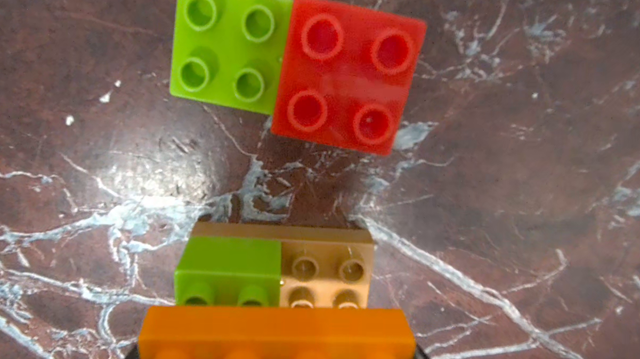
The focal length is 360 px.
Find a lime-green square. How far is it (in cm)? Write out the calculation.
Location: (229, 270)
Edges: (176, 270), (280, 271)
Size in the image = √((280 - 176)² + (271 - 270)²) = 104 px
Real size ≈ 3.1 cm
Depth = focal length · real size / size in the image = 360 · 3.1 / 104 = 10.7 cm
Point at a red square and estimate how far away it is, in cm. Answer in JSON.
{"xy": [348, 72], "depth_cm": 8.7}
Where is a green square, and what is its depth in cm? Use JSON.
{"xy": [229, 47], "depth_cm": 10.4}
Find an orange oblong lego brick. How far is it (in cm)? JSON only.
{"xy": [276, 333], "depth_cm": 8.1}
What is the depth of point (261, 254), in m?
0.12
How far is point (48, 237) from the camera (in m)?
0.14
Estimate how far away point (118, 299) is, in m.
0.14
